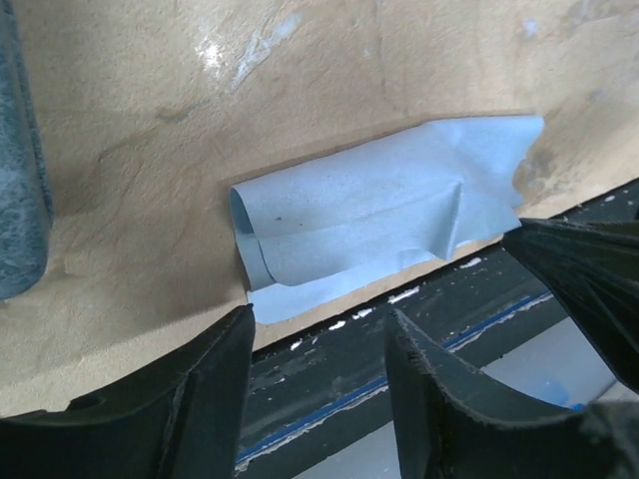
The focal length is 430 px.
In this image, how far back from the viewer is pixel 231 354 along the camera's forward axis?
0.110 metres

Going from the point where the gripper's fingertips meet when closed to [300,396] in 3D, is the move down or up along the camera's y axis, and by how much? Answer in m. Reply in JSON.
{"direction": "down", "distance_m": 0.052}

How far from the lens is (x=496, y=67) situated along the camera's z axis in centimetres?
15.5

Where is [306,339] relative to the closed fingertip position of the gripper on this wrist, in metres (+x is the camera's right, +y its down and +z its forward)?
(-0.005, 0.019, 0.041)

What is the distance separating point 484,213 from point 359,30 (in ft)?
0.287

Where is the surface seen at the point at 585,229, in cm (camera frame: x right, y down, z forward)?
(10.1, -0.4, 15.7)

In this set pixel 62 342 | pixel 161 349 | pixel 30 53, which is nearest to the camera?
pixel 30 53

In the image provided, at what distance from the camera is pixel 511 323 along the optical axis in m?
0.279

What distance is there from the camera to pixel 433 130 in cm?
15.5

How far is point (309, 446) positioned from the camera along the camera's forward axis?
235mm

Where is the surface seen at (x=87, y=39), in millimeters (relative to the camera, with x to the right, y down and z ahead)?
(-50, -43, 95)

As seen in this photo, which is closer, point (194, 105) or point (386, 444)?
point (194, 105)

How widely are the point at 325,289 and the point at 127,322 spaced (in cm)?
7.5

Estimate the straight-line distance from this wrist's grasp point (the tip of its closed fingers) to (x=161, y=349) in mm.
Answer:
58

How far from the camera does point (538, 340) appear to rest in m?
0.322

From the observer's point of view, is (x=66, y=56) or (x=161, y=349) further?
(x=161, y=349)

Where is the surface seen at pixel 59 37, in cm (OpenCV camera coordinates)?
(-5.5, -4.3, 9.3)

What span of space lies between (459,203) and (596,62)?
9.8 cm

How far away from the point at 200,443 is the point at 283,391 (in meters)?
0.119

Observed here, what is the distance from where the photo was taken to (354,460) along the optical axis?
0.905 ft

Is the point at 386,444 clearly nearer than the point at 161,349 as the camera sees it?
No

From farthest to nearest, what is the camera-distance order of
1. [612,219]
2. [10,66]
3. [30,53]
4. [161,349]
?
[612,219] → [161,349] → [30,53] → [10,66]

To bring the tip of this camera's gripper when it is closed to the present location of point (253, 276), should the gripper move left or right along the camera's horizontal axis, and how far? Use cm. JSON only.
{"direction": "left", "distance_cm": 2.3}

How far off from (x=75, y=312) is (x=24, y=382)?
1.17 inches

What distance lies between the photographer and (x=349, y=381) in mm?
225

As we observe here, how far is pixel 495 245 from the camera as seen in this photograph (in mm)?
226

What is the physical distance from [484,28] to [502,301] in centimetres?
17.0
